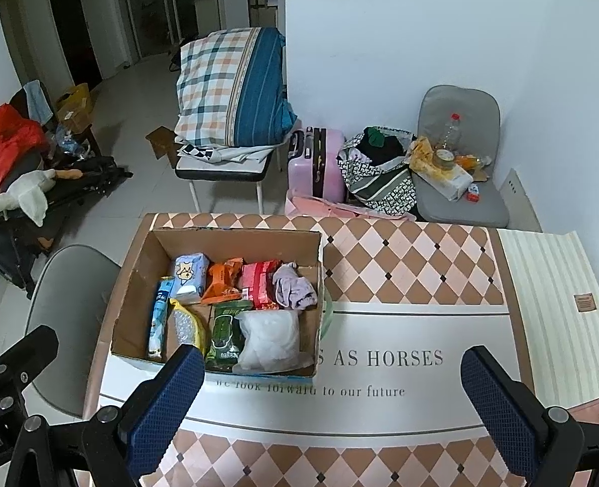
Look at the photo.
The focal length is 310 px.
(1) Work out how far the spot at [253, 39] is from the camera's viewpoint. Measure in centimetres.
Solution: Around 108.8 centimetres.
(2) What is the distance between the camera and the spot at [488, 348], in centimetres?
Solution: Around 47.4 centimetres.
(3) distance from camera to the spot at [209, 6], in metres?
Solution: Around 2.862 metres.
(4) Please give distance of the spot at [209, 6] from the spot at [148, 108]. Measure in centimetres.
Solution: Around 172.4 centimetres.
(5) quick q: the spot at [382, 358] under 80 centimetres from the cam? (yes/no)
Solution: Yes.
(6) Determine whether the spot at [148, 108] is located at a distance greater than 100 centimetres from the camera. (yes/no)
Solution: Yes.
